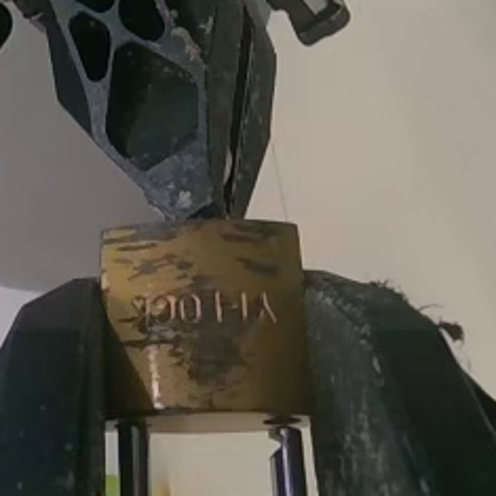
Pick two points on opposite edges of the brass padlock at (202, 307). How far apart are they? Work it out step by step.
True size: about 2.2 cm
Opposite edges: (198, 223), (208, 412)
Size in pixels = sqrt((208 - 198)^2 + (412 - 223)^2) = 189 px
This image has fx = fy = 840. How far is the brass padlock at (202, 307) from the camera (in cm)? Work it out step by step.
Depth = focal length * true size / size in pixels = 840 * 2.2 / 189 = 9.8 cm
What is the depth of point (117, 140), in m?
0.115
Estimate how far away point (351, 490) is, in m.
0.077
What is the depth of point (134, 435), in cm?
9.6
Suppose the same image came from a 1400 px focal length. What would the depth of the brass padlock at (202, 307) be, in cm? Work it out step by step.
Depth = focal length * true size / size in pixels = 1400 * 2.2 / 189 = 16.3 cm
